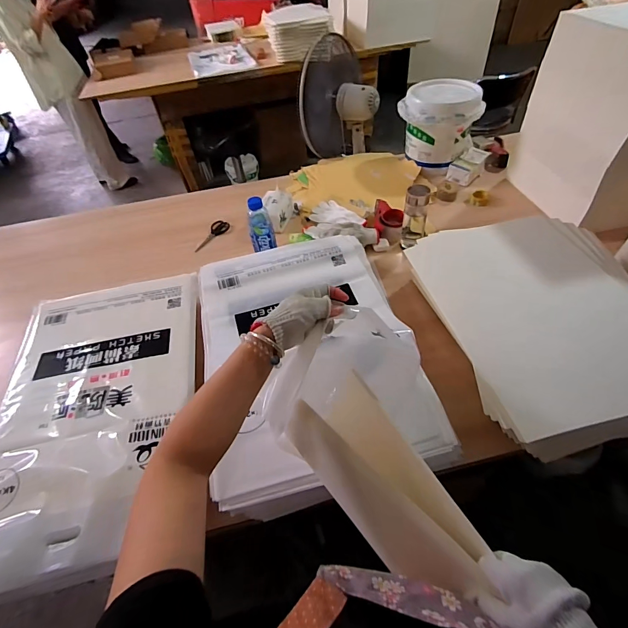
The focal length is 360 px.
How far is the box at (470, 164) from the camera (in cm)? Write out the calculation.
Edges: (476, 147), (458, 185)
Actual size ≈ 15.1 cm
Size in the image = √((476 − 458)² + (185 − 147)²) = 42 px
Distance = focal length × actual size ÷ size in the image = 360 × 15.1 ÷ 42 = 129.4 cm
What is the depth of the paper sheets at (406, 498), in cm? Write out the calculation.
Edges: (338, 388), (497, 597)
Actual size ≈ 35.6 cm
Size in the image = √((497 − 338)² + (597 − 388)²) = 263 px
Distance = focal length × actual size ÷ size in the image = 360 × 35.6 ÷ 263 = 48.7 cm
